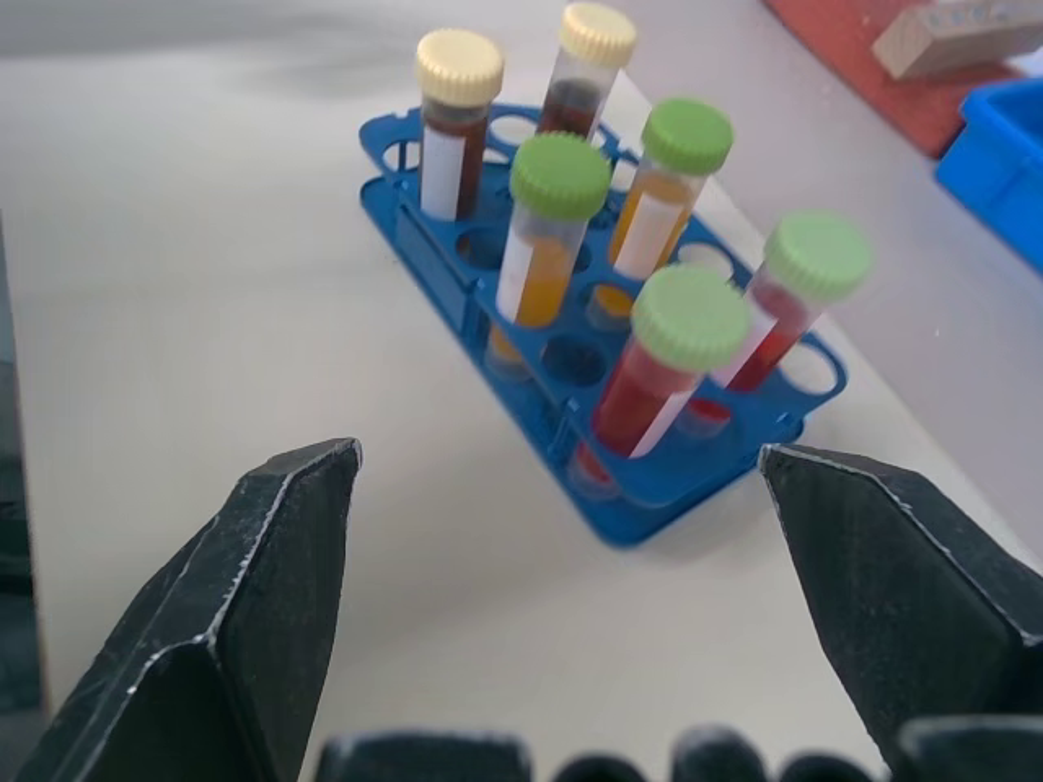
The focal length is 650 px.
Q: Suppose the planner mirrors the frame horizontally. Which side, right or left, holds the green cap at 690,318?
A: left
Q: Tearing strips off a print of this image starting at its bottom, which of the test tube or the green cap at 690,318 is torn away first?
A: the green cap
